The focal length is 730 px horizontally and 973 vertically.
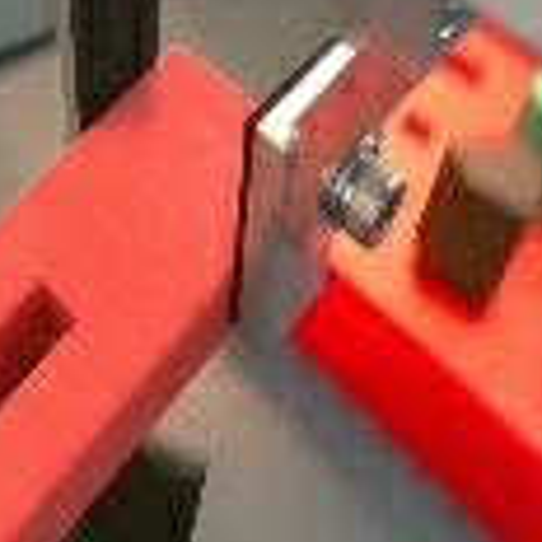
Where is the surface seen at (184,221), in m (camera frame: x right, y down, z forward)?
(-0.017, -0.007, 0.141)

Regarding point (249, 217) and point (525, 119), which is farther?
point (525, 119)

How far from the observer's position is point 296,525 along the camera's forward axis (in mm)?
331

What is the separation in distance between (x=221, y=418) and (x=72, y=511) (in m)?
0.232

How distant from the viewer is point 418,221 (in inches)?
14.28

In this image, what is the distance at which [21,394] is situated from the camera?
0.399 feet

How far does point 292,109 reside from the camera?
0.115 meters

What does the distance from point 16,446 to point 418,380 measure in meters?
0.256

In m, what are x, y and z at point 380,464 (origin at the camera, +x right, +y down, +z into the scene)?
(0.052, 0.071, 0.362)

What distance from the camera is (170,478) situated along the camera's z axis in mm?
254

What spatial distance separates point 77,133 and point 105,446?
0.057m

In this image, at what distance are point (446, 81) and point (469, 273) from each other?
0.154 m

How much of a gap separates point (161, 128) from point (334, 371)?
24.4 centimetres

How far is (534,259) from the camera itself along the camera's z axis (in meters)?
0.394

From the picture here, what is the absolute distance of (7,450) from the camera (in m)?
0.117

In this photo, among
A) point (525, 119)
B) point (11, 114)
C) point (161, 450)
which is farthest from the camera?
point (11, 114)

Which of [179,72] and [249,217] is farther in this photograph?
[179,72]

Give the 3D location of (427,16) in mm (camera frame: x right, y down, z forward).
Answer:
(21, -26, 108)

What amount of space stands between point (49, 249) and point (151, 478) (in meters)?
0.141

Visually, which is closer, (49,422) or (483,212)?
(49,422)

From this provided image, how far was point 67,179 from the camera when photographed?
14.4 cm

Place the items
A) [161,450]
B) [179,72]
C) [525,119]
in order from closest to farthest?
[179,72] → [161,450] → [525,119]

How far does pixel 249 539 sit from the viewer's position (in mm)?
321
